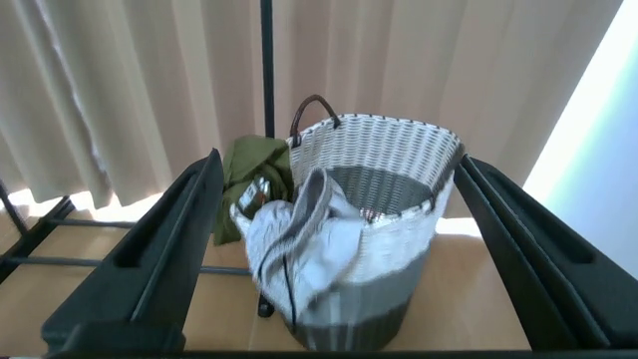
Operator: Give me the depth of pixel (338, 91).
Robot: roughly 87.6 centimeters
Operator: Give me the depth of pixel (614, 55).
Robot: roughly 72.6 centimeters
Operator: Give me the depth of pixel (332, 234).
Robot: roughly 45.1 centimeters
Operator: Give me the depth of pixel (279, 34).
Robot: roughly 78.3 centimeters
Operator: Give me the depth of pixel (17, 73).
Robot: roughly 78.0 centimeters
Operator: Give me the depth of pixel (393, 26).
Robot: roughly 78.5 centimeters
